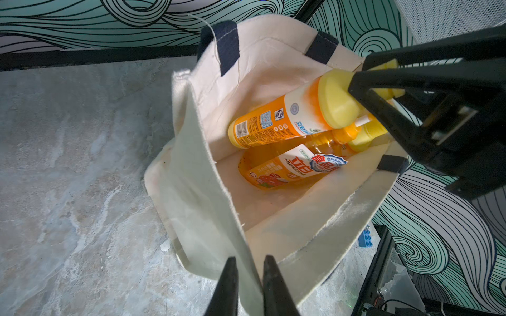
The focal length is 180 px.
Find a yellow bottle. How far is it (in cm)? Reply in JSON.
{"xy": [319, 108], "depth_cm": 17.8}
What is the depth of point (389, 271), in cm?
56.4
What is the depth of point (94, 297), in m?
0.227
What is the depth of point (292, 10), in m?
0.552
